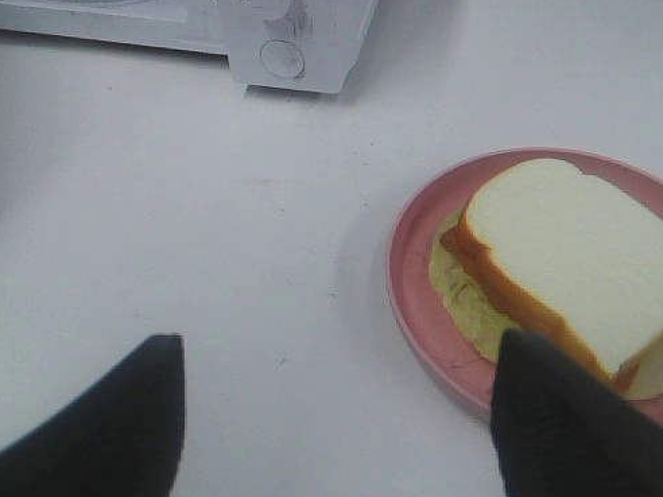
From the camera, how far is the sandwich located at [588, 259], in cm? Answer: Around 37.5 cm.
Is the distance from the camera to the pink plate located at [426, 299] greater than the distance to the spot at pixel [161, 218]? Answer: no
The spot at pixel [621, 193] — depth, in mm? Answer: Estimated at 405 mm.
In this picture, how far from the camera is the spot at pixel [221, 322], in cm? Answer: It's about 42.4 cm away.
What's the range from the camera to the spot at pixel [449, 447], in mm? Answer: 368 mm, roughly.
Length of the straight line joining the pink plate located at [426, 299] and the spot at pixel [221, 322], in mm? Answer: Just about 128 mm.
